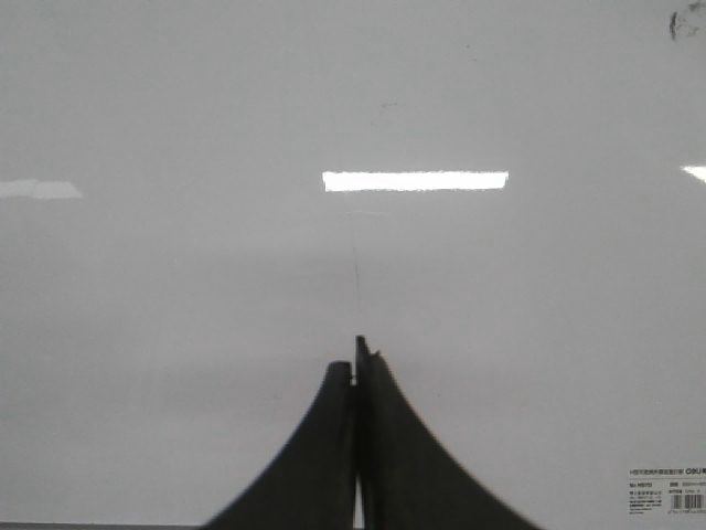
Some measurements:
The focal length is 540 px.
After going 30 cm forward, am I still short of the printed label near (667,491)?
Nope.
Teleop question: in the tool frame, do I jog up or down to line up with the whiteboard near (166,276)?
Down.
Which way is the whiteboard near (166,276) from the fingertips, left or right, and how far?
Left by 11 cm.
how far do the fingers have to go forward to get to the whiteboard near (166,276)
19 cm.
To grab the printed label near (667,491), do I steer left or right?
Right.
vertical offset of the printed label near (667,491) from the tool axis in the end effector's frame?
Down by 17 cm.
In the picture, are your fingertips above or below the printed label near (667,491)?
Above.
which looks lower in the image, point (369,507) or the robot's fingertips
Point (369,507).
